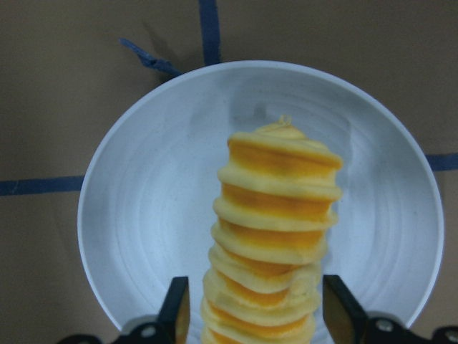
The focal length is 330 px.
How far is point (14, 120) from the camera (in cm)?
20.5
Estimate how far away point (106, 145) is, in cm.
17.3
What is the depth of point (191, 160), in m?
0.197
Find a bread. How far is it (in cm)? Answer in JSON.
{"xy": [272, 229], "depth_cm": 15.2}
